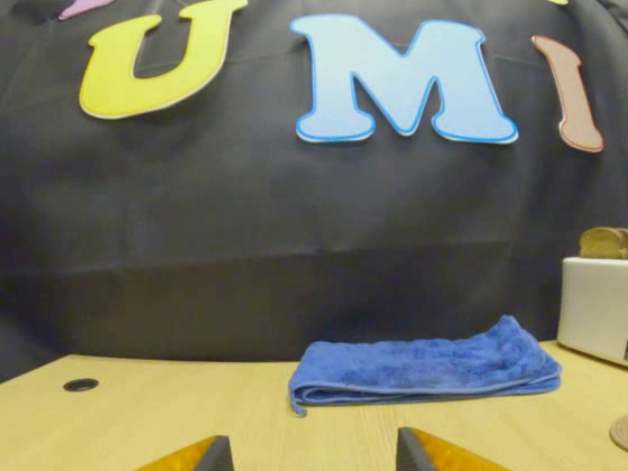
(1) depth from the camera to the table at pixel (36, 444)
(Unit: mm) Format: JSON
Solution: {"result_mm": 227}
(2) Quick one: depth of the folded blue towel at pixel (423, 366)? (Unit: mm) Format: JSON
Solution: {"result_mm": 411}
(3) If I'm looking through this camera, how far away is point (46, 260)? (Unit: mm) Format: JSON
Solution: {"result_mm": 546}
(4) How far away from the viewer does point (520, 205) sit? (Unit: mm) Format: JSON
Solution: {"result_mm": 553}
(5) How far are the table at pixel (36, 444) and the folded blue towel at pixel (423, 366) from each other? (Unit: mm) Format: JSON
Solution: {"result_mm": 477}
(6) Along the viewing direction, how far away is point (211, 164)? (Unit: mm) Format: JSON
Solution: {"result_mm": 572}
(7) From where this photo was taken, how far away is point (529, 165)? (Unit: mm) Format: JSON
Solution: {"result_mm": 560}
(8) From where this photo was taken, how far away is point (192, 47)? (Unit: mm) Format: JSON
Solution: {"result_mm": 593}
